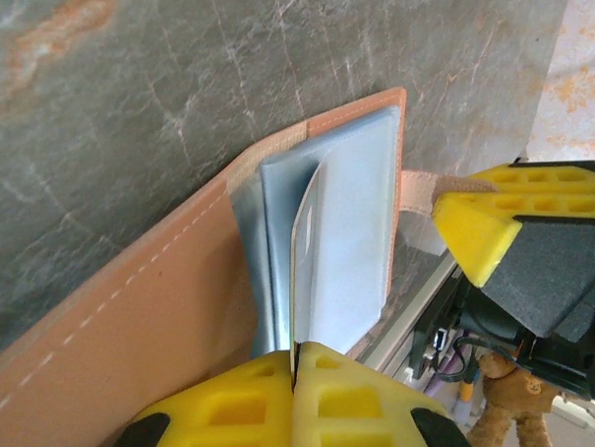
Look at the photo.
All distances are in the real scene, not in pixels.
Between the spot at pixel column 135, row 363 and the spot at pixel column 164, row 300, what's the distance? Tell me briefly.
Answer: Looks like 0.013 meters.
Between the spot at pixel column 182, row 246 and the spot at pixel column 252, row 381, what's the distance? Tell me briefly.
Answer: Looks like 0.032 meters.
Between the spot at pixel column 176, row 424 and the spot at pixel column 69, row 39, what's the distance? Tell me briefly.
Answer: Looks like 0.063 meters.
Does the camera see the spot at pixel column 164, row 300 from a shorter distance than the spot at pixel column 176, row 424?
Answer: nope
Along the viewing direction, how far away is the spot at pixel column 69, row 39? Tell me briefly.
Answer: 0.060 meters from the camera.
